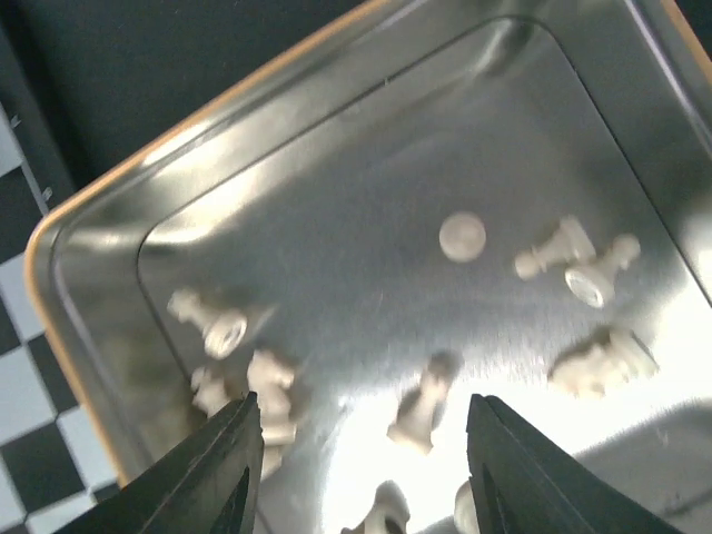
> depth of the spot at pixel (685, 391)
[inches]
5.8 in
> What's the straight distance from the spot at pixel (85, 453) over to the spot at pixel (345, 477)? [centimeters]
10.2 cm
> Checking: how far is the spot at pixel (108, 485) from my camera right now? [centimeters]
16.7 cm
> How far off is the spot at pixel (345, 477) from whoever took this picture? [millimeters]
165 mm
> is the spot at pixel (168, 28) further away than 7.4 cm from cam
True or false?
true
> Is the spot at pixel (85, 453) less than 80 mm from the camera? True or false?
false
